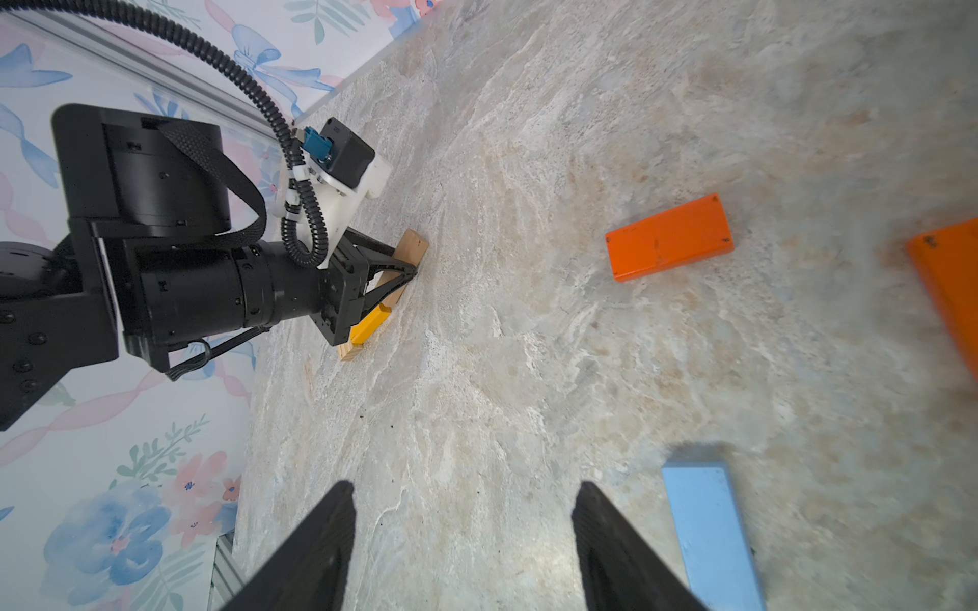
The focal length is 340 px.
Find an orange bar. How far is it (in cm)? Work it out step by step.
Position in the image: (669, 238)
Opposite edges: (660, 213), (676, 267)
Span in the image = sqrt((676 - 660)^2 + (267 - 213)^2) = 56 px
Actual span ≈ 3.2 cm
Distance from the camera = focal length * actual span / span in the image = 340 * 3.2 / 56 = 19.4 cm
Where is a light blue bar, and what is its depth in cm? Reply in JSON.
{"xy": [709, 528], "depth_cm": 16.8}
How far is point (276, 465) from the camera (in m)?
0.501
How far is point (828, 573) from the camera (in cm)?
15.3
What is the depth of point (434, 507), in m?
0.302
